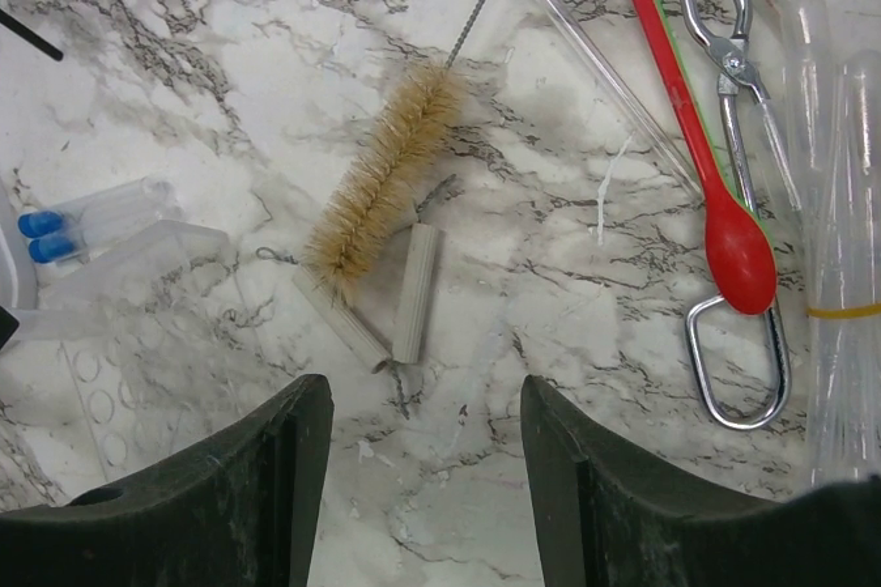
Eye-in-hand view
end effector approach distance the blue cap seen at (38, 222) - 5.2 in
